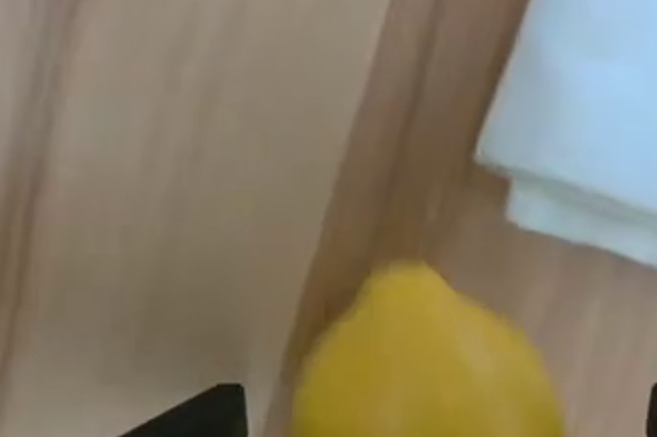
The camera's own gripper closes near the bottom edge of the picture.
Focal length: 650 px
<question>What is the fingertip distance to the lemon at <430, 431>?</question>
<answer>15 millimeters in a straight line.</answer>
